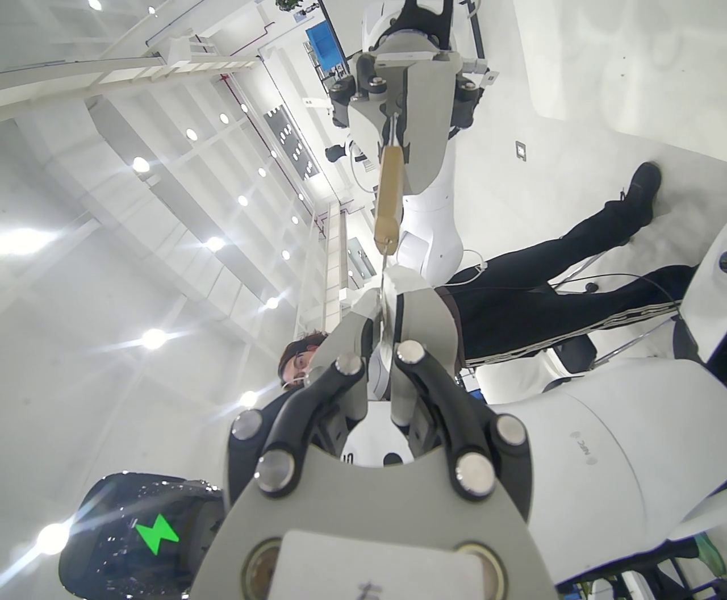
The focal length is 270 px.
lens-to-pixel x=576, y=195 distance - 1.406 m
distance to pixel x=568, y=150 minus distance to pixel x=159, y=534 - 1.018 m
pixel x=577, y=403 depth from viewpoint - 0.347 m
